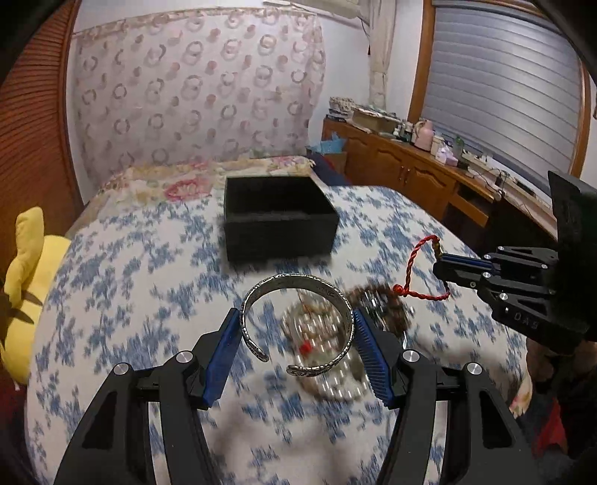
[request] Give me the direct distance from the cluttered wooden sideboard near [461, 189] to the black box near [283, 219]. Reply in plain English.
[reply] That's roughly 1351 mm.
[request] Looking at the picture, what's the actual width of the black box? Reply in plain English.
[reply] About 124 mm across.
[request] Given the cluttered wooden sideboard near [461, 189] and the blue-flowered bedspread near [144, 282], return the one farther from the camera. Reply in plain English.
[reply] The cluttered wooden sideboard is further away.
